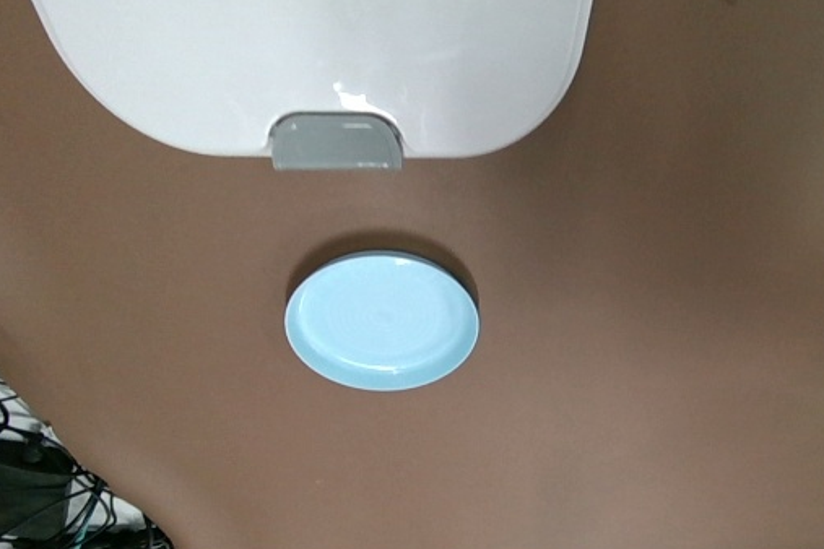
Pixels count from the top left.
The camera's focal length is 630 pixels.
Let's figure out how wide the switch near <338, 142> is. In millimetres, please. Approximately 27 mm
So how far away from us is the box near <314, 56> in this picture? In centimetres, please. Approximately 28.6 cm
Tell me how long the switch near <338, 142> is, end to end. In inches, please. Approximately 2.5 in
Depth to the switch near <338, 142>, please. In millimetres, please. Approximately 314 mm
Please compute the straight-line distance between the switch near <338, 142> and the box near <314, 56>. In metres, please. Approximately 0.041 m
